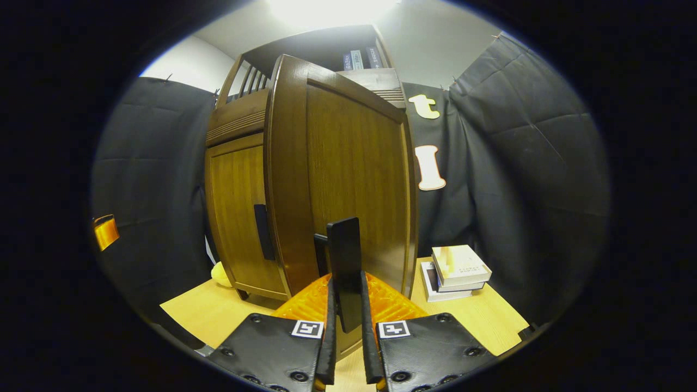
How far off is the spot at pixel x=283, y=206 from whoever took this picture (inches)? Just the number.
5.0
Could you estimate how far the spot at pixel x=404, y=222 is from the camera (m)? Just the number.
0.317
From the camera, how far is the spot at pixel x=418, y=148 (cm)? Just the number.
101.3
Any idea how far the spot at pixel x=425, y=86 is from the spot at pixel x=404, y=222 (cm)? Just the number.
142.5
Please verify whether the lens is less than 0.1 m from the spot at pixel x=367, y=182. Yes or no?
No
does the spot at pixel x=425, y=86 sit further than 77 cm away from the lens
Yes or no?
Yes
